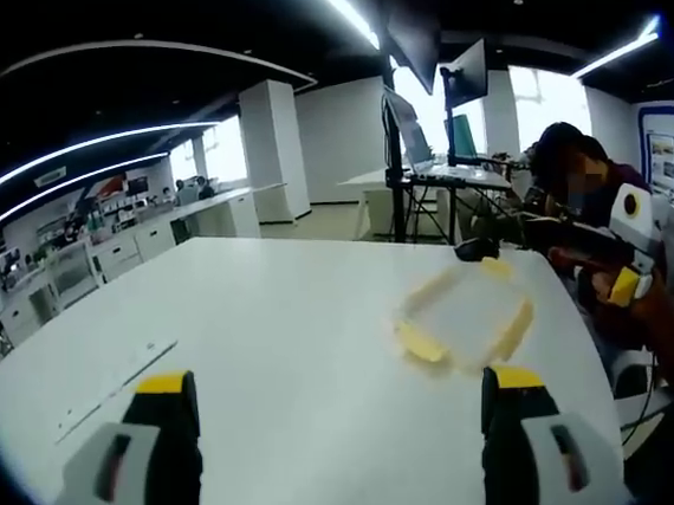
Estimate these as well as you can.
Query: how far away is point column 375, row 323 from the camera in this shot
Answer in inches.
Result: about 12.5 in
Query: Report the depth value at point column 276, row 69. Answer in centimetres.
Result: about 310.6 cm
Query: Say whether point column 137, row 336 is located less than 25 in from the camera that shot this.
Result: yes
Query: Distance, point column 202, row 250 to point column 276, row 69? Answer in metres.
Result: about 3.788 m
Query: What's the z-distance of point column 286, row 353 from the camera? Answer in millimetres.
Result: about 284 mm
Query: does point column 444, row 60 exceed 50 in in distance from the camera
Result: yes
